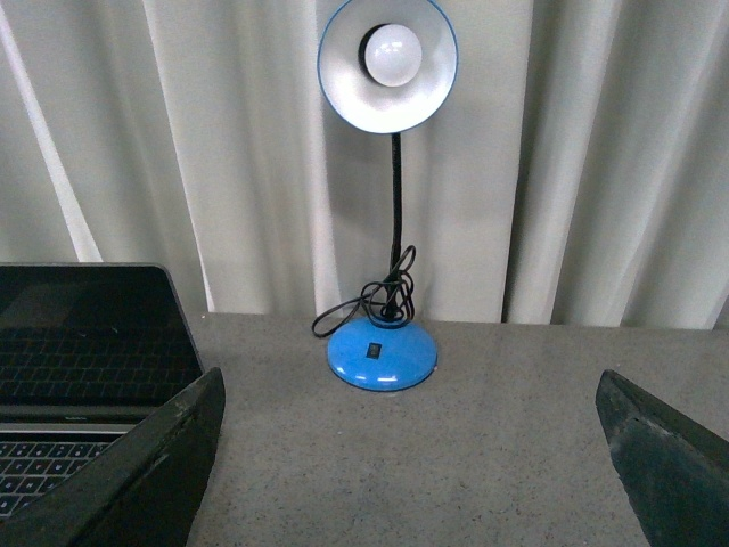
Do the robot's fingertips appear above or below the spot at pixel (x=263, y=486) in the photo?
Above

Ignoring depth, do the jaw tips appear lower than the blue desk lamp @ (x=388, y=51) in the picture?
Yes

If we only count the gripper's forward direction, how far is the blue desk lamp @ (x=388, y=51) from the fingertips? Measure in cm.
Around 34.3cm

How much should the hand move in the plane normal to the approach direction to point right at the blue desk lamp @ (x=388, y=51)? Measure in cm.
Right 1.1cm and up 4.6cm

